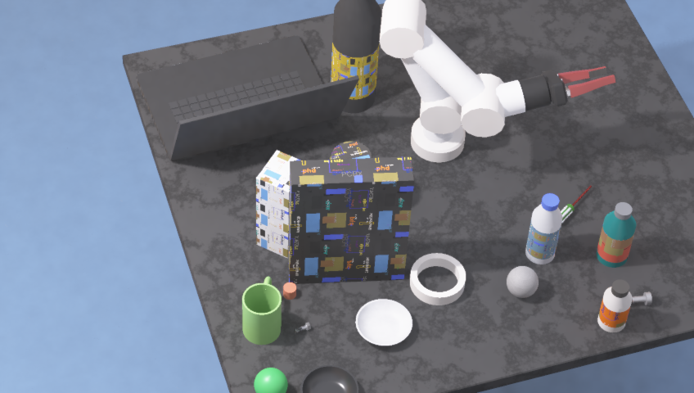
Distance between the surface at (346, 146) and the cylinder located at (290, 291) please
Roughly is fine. 0.3 m
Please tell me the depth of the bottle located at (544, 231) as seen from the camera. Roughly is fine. 3.1 m
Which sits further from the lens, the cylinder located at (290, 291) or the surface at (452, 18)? the surface at (452, 18)
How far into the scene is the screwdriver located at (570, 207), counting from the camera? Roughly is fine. 3.3 m
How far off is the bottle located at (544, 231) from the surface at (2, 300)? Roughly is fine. 1.4 m
